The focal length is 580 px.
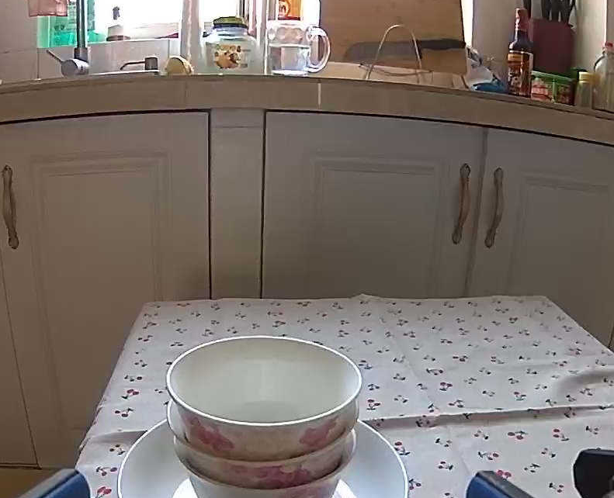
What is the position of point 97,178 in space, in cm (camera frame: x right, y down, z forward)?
(-33.9, -12.2, 90.2)

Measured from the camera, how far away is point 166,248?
0.95 m

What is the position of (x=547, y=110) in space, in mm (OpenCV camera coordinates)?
(414, -251, 926)

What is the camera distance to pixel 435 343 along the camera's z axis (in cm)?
64.0

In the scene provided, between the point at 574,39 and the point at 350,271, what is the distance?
92.1 cm

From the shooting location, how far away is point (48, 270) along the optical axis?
929mm

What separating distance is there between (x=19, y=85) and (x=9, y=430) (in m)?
0.66

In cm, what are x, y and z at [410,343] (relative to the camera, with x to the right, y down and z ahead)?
(11.6, 10.4, 63.7)

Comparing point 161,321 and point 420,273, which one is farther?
point 420,273

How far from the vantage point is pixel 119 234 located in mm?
934

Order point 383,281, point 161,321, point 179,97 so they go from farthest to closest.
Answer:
point 383,281 → point 179,97 → point 161,321

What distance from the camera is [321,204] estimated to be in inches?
38.27

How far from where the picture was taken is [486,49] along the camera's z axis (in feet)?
4.59

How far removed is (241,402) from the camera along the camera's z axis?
352mm

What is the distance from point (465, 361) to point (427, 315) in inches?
4.88

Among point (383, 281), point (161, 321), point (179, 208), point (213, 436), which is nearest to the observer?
point (213, 436)

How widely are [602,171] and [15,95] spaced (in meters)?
1.05

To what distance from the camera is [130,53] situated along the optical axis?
4.300 ft

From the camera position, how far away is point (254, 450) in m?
0.28

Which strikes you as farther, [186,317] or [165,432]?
[186,317]

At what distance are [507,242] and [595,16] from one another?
2.307 ft

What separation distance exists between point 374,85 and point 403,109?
6.2 cm

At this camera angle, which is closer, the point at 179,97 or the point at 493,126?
the point at 179,97
